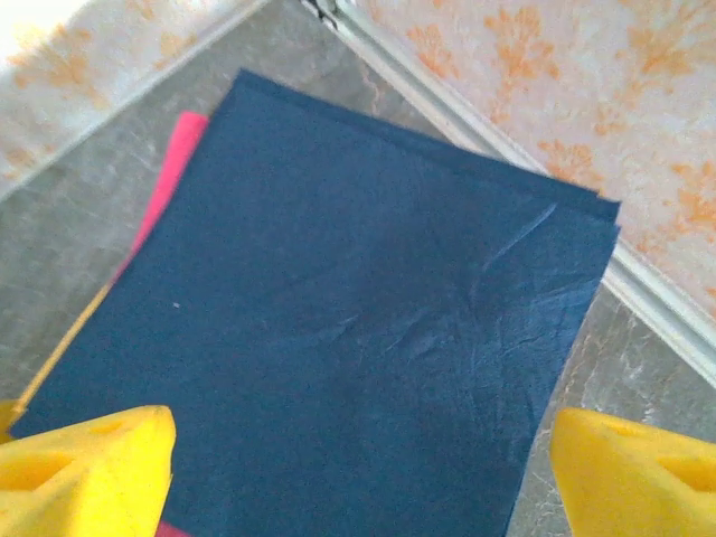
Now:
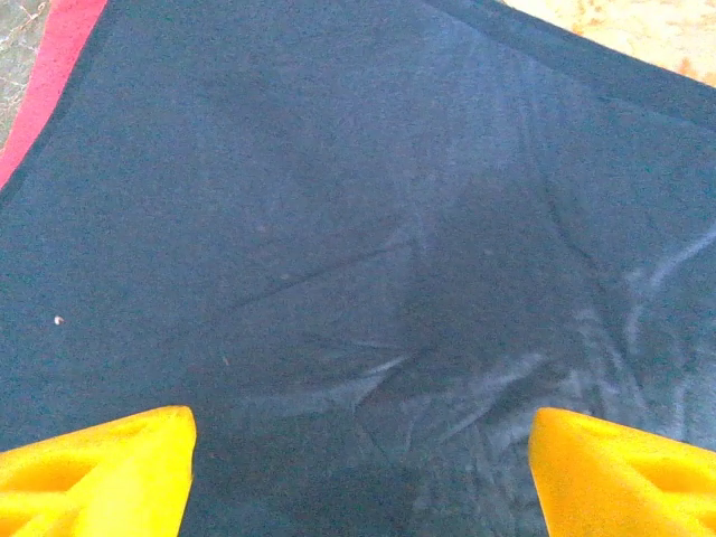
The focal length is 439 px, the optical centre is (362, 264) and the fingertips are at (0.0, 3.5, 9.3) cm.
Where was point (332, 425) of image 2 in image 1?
[320, 352]
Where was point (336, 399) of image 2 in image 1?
[322, 338]
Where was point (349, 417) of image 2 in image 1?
[329, 346]
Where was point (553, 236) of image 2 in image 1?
[433, 248]
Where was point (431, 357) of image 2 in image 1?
[371, 313]
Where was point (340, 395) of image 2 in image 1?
[324, 336]
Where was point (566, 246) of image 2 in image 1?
[440, 253]
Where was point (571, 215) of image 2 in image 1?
[442, 236]
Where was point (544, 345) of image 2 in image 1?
[429, 303]
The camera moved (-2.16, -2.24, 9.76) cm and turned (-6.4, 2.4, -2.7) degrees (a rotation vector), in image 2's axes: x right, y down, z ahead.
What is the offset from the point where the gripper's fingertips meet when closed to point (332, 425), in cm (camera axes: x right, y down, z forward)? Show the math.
In image 1: (320, 352)
Lens distortion: small
Without the rotation = (320, 352) rotated by (6.4, -2.4, 2.7) degrees = (299, 300)
Parallax in y = 300 - 425 = -125 px
Pixels from centre = 300 - 264 = 36 px
Depth = (focal length × move down - pixels from centre × move ahead) / parallax = (439 × (-2.24) - 36 × 9.76) / (-125) = (-983.36 - 351.36) / (-125) = -1334.72 / (-125) = 10.7 cm
Right of the camera = (x - centre x) × depth / focal length = (332 - 362) × 10.7 / 439 = -0.7 cm
Down from the camera = (y - centre y) × depth / focal length = (425 - 264) × 10.7 / 439 = 3.9 cm
From the fingertips = (right, down, depth) - fingertips = (-0.7, 3.9, 10.7) - (0.0, 3.5, 9.3) = (-0.7, 0.4, 1.4) cm
Between the fingers? maybe
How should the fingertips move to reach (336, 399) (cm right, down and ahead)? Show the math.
In image 1: (322, 338)
Lens distortion: small
Without the rotation = (322, 338) rotated by (6.4, -2.4, 2.7) degrees = (302, 286)
Parallax in y = 286 - 399 = -113 px
Pixels from centre = 286 - 264 = 22 px
Depth = (focal length × move down - pixels from centre × move ahead) / parallax = (439 × (-2.24) - 22 × 9.76) / (-113) = (-983.36 - 214.72) / (-113) = -1198.08 / (-113) = 10.6 cm
Right of the camera = (x - centre x) × depth / focal length = (336 - 362) × 10.6 / 439 = -0.6 cm
Down from the camera = (y - centre y) × depth / focal length = (399 - 264) × 10.6 / 439 = 3.3 cm
From the fingertips = (right, down, depth) - fingertips = (-0.6, 3.3, 10.6) - (0.0, 3.5, 9.3) = (-0.6, -0.2, 1.3) cm
Between the fingers? maybe
